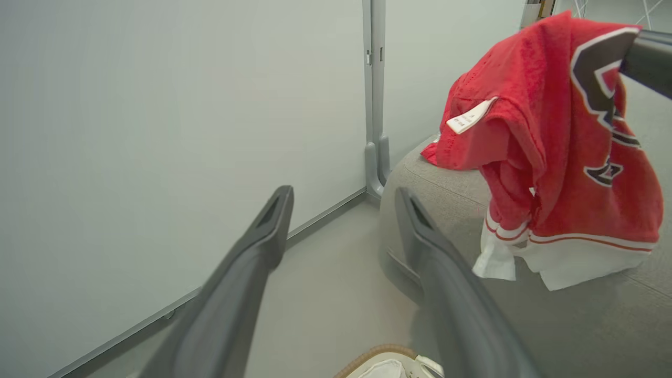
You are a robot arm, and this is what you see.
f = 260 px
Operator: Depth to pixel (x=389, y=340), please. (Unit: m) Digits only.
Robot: 0.550
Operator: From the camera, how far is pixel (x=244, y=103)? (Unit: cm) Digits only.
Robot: 51.6
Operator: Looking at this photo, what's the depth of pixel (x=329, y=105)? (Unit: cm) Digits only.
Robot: 66.0
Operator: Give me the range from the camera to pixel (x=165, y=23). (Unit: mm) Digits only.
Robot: 383
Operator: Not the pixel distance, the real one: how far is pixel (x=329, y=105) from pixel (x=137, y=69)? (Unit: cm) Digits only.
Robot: 40.1
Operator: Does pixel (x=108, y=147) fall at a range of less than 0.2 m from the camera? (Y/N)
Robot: N
